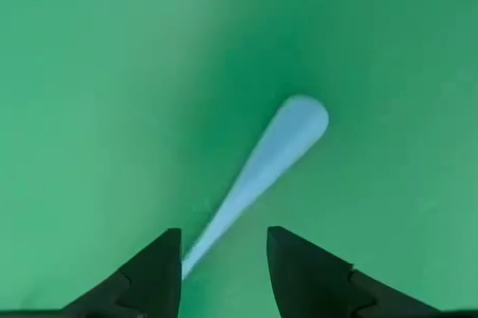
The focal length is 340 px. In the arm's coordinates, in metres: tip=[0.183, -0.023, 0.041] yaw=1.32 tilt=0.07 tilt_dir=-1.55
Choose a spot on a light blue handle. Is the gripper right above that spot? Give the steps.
Light blue handle: pixel (260, 175)
Spot straight below the gripper: (224, 192)
Gap right in the image ≈ 0.015 m
Gap up in the image ≈ 0.009 m
Image right, in the arm's axes = (cos(yaw), sin(yaw)) = (cos(1.32), sin(1.32)) = (0.248, 0.969)
Image up, in the arm's axes = (-sin(yaw), cos(yaw)) = (-0.969, 0.248)
Move = gap right × image right + gap up × image up = 0.015 × (0.248, 0.969) + 0.009 × (-0.969, 0.248) = (-0.005, 0.017) m
Target = tip + move = (0.183, -0.023) + (-0.005, 0.017) = (0.178, -0.006) m
Length of the move = √((-0.005)² + 0.017²) = 0.018 m
Lined up (within 0.02 m)? 0.018 < 0.02, so yes
